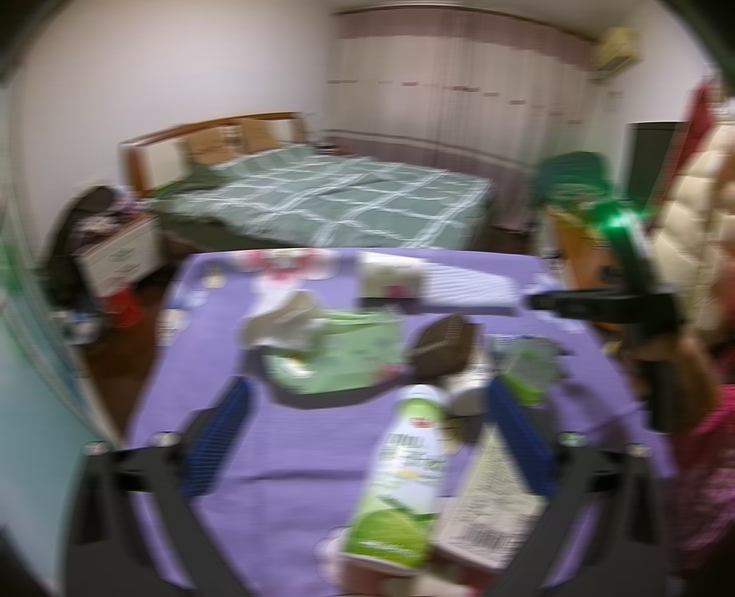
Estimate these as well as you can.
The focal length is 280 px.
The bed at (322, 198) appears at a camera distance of 49 in.
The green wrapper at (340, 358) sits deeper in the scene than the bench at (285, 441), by 2 in.
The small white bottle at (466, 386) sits 9 in from the camera.
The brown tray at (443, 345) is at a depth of 9 in.
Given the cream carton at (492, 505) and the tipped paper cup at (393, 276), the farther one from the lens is the tipped paper cup.
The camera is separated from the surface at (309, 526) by 6 in.
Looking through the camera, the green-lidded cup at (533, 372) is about 8 in away.
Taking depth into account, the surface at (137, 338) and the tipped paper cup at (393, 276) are 62 in apart.
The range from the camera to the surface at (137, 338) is 47 in.
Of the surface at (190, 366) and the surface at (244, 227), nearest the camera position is the surface at (190, 366).
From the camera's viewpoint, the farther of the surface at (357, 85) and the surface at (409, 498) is the surface at (357, 85).
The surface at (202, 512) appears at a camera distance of 6 in.
